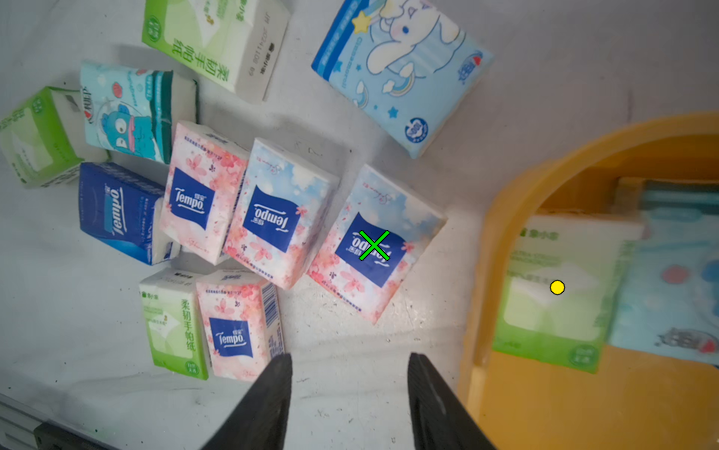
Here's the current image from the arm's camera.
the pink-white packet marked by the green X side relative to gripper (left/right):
Right
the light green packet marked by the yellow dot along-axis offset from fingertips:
3 centimeters
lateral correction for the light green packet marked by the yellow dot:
Right by 9 centimeters
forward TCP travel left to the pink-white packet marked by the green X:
6 centimeters
